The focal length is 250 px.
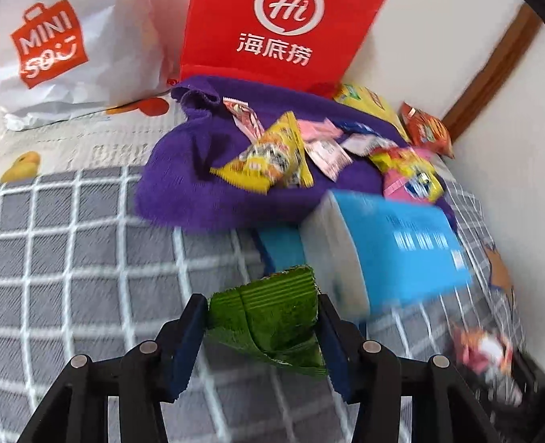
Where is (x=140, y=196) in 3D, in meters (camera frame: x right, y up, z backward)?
(-0.097, 0.020, -0.163)

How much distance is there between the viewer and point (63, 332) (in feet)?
0.327

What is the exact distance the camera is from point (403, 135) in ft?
1.377

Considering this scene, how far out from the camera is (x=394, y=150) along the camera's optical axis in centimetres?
27.8

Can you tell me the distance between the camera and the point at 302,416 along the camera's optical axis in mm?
122

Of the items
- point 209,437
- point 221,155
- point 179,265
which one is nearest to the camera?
point 209,437

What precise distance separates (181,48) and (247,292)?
332mm

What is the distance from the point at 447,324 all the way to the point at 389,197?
16.3 centimetres

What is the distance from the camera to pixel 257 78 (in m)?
0.289

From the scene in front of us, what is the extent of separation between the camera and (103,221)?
14.9 cm

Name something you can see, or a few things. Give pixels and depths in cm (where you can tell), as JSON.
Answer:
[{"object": "purple towel", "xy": [191, 174], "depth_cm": 15.9}, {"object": "grey checked bedspread", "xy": [43, 271]}, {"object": "green snack packet", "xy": [267, 319], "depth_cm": 9.7}, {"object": "yellow packet", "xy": [267, 160], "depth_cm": 17.5}, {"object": "white shopping bag", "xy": [71, 38]}, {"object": "blue tissue pack", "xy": [388, 251], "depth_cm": 14.9}]

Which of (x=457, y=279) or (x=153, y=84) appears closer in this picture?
(x=457, y=279)

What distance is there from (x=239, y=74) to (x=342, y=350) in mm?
319

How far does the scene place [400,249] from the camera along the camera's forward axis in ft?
0.503

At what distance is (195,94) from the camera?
206 millimetres

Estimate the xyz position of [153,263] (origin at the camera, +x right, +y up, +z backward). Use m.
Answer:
(-0.080, -0.028, -0.151)

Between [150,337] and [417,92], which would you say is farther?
[417,92]

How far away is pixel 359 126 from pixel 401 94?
0.295m
